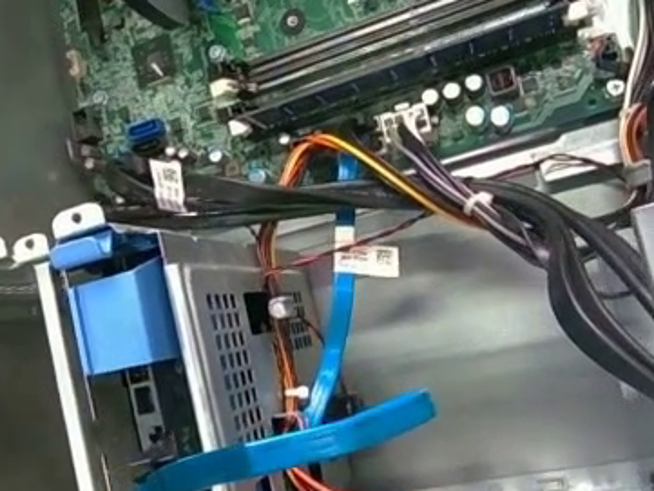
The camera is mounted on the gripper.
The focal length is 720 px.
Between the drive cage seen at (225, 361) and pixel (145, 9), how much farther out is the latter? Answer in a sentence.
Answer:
In this image, pixel (145, 9) is behind the drive cage seen at (225, 361) by roughly 0.078m.
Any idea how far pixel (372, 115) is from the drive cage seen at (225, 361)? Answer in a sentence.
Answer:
Pixel (372, 115) and the drive cage seen at (225, 361) sit about 0.144m from each other.
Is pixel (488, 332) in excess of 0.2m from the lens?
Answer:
Yes.
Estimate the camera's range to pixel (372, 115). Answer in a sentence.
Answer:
As far as I can tell, pixel (372, 115) is 0.322m from the camera.
